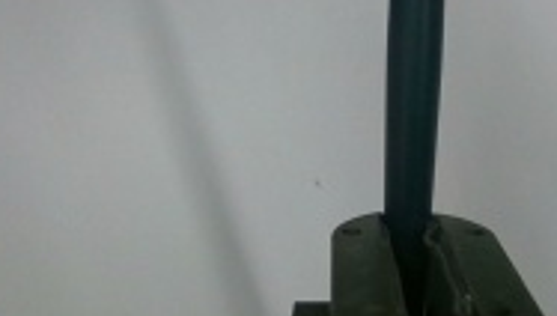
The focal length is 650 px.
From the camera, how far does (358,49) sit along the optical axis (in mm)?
192

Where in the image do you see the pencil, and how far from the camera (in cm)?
(412, 64), 8.0 cm

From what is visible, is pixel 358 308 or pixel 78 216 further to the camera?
pixel 78 216

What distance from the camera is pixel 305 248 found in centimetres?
17.5

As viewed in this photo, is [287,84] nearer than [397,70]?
No

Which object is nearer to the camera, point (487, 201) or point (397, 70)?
point (397, 70)

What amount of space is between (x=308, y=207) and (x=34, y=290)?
7.6 cm

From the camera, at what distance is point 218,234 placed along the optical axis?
0.585 ft

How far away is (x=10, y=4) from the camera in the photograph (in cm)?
20.3

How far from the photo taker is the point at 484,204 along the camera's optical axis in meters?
0.175

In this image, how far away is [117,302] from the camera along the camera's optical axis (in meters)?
0.175

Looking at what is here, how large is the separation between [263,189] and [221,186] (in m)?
0.012

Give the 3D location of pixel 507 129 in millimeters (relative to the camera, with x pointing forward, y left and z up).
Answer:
(181, -66, 8)

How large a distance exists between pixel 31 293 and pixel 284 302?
0.221 ft

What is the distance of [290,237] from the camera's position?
0.177 meters

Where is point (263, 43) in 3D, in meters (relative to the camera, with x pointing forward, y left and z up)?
(0.194, 0.004, 0.033)

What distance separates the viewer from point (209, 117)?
7.43 inches

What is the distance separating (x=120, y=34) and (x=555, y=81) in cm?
12.7
